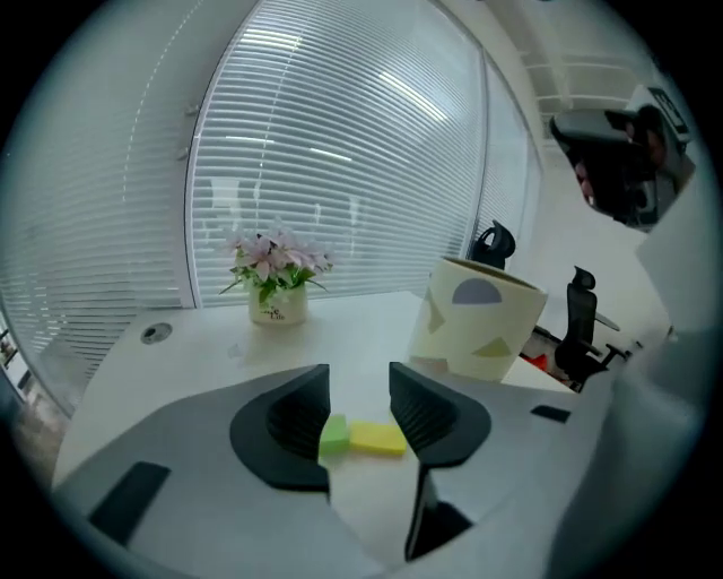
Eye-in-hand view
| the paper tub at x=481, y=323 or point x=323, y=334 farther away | Point x=323, y=334 |
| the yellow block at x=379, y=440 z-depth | 14.2 cm |
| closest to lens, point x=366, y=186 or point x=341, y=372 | Point x=341, y=372 |
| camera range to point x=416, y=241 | 60.8 cm |
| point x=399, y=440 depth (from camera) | 14.3 cm |
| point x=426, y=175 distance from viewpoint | 52.0 cm |
